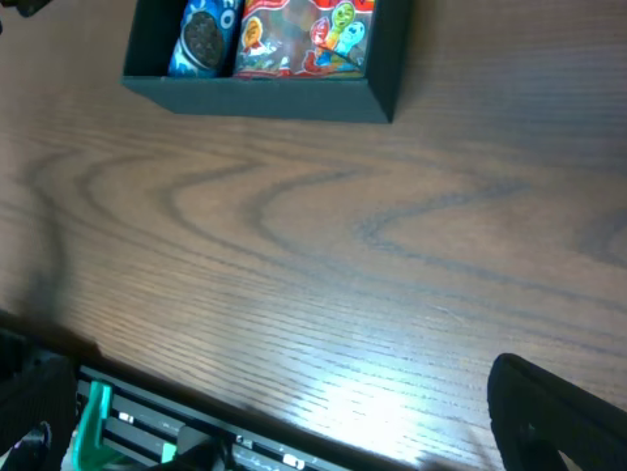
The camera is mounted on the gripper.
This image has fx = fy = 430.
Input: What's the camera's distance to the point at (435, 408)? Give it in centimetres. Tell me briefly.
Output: Roughly 29.3 cm from the viewpoint.
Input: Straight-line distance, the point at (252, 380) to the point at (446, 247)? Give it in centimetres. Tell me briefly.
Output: 18.1 cm
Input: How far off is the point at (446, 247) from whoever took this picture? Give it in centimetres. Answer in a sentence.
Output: It's roughly 30.1 cm from the lens.
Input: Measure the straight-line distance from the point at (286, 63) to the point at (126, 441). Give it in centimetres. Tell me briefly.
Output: 34.7 cm
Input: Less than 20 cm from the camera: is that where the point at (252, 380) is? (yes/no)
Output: no
